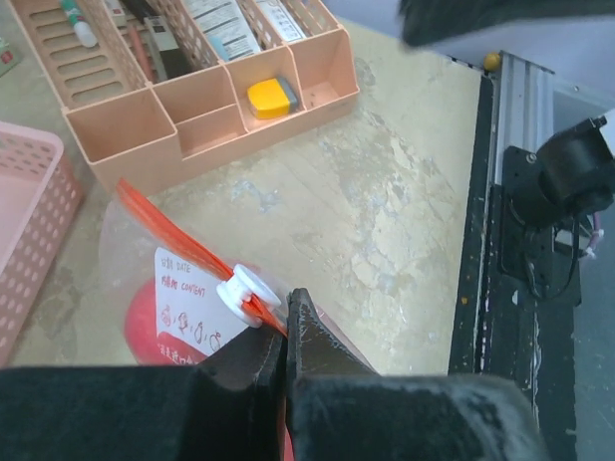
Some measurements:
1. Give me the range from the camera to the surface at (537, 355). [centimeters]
It's about 43.3 centimeters away.
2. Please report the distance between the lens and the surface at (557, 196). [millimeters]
Approximately 420 millimeters.
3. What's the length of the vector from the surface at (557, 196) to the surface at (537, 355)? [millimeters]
Estimated: 181 millimeters.
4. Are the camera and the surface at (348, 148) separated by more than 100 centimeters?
no
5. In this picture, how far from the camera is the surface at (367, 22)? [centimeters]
63.8 centimeters, roughly.
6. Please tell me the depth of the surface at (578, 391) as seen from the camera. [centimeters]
42.6 centimeters, roughly.
